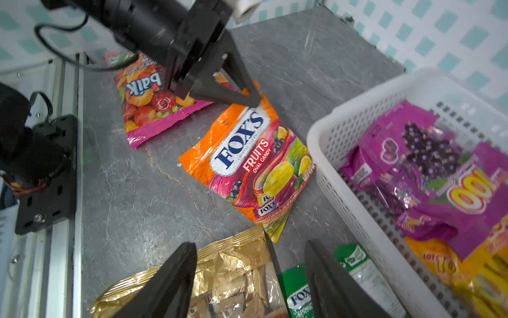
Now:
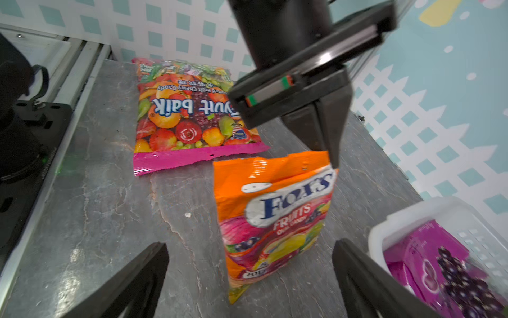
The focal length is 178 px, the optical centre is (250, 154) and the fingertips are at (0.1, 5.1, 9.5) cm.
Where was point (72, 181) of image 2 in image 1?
[93, 166]
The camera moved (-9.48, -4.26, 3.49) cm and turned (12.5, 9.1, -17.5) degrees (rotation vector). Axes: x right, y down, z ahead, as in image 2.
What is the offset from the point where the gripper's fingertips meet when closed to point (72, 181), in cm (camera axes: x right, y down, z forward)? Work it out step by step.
Match in image 1: (93, 166)
Lens distortion: small
Without the rotation = (93, 166) rotated by (-12.5, -9.1, 17.5) degrees = (31, 148)
Shift in x = 31 - 72 = -41 px
Pixels from centre = 31 - 250 = -219 px
Depth = (focal length * move right - pixels from centre * move ahead) / shift = (178 * (-9.48) - (-219) * 3.49) / (-41) = (-1687.44 - (-764.31)) / (-41) = -923.13 / (-41) = 22.5 cm
Right of the camera ~ -22.6 cm
Down from the camera ~ 3.3 cm
From the fingertips = (right, down, depth) - fingertips = (-22.6, 3.3, 22.5) - (0.1, 5.1, 9.5) = (-22.7, -1.8, 13.0) cm
Between the fingers? no
